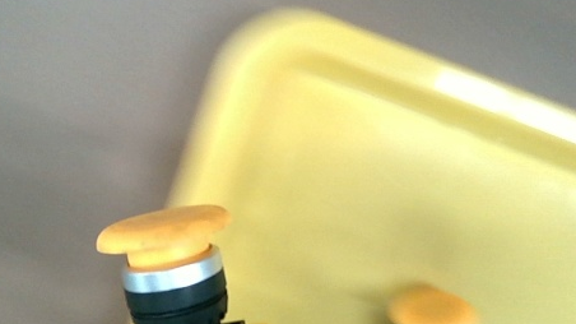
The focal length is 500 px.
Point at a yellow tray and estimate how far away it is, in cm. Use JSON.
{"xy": [374, 169], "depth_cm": 25.2}
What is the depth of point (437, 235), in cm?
26.2
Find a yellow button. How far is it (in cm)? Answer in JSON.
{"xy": [167, 239], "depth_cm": 13.5}
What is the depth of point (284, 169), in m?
0.251
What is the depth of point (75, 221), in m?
0.254
